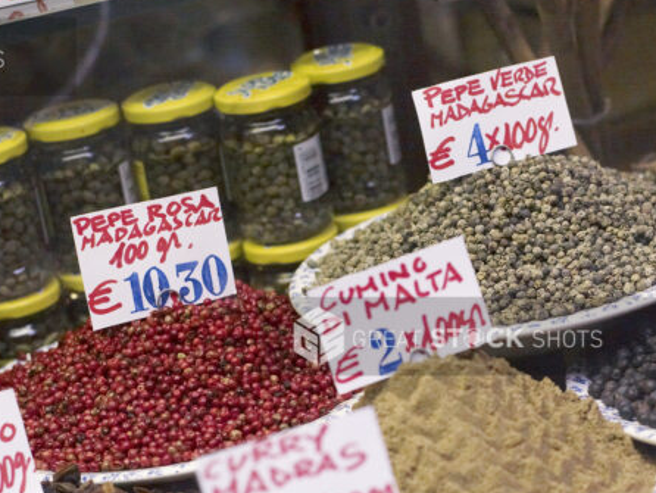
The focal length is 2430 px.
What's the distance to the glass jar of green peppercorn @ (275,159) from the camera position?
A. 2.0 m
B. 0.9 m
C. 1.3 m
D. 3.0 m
C

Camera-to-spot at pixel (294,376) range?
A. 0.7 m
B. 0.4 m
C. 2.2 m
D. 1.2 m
D

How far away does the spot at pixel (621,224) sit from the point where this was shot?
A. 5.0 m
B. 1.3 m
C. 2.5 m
B

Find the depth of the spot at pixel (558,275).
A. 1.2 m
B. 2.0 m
A

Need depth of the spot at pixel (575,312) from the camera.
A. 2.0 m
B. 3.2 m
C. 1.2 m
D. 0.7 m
C

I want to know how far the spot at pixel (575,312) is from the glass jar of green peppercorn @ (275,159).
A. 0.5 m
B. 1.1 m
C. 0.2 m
C

